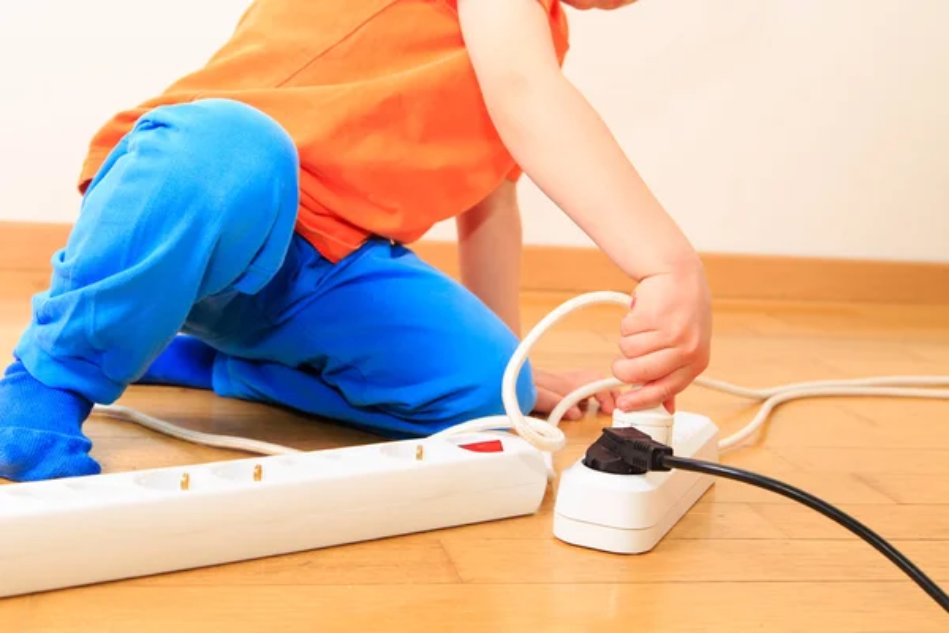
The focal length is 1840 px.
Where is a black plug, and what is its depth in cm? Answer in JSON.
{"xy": [627, 453], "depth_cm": 107.9}
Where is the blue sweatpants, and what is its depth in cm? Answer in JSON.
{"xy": [253, 290], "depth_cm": 122.5}
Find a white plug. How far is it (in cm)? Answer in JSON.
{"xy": [647, 423], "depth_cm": 110.5}
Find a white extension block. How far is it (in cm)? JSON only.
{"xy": [635, 496], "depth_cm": 106.7}
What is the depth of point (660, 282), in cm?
112.0
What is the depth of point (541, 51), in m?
1.19
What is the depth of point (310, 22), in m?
1.32
